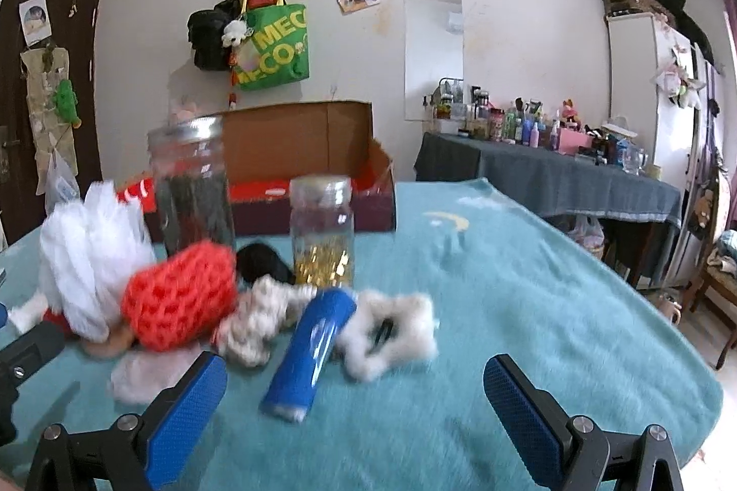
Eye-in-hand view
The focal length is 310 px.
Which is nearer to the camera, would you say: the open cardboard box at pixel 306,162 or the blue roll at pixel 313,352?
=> blue roll
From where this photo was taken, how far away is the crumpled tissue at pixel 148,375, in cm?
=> 13.3
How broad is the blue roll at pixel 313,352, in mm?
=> 19
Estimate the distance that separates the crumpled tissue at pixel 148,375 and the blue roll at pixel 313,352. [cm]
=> 9.1
